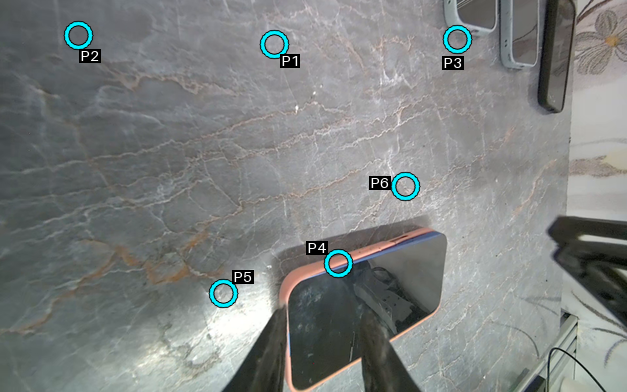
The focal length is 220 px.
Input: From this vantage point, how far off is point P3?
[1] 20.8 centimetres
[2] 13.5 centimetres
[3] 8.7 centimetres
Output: [1] 20.8 centimetres
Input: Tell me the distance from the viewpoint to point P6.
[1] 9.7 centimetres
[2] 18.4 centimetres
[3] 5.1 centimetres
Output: [2] 18.4 centimetres
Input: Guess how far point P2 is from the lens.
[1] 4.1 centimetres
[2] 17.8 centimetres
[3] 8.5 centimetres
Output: [3] 8.5 centimetres
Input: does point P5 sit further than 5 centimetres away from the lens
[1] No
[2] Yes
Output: [2] Yes
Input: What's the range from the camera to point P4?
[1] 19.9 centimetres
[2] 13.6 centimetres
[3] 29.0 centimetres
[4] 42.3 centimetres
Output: [2] 13.6 centimetres
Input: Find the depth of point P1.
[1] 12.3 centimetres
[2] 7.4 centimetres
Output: [1] 12.3 centimetres
